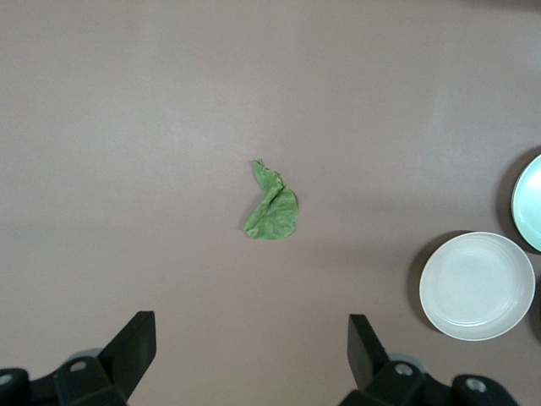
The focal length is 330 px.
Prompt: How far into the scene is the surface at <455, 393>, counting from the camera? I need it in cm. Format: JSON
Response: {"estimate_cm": 9.7}

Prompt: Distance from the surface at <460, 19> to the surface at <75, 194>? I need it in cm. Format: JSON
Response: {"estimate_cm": 73.9}

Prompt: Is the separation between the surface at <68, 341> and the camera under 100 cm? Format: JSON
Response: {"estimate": true}

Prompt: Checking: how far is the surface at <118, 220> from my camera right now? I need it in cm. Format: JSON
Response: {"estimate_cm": 60.2}

